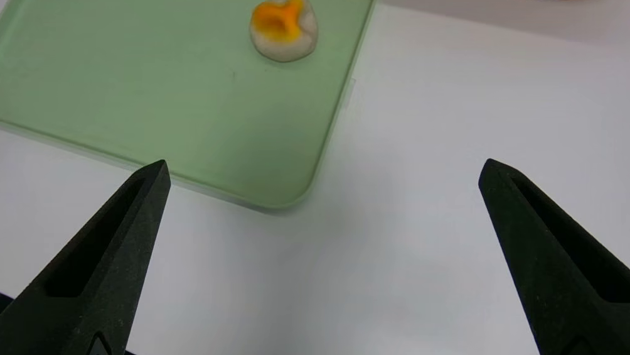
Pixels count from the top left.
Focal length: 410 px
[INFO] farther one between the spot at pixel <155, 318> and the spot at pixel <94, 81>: the spot at pixel <94, 81>
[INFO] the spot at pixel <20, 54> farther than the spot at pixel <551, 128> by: 0.068 m
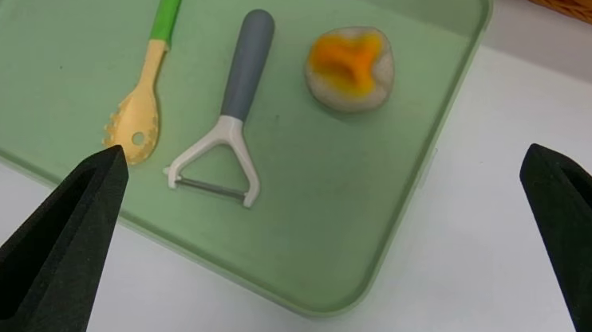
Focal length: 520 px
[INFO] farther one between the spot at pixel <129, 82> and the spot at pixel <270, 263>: the spot at pixel <129, 82>
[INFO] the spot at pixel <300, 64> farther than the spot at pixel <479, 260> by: 0.054 m
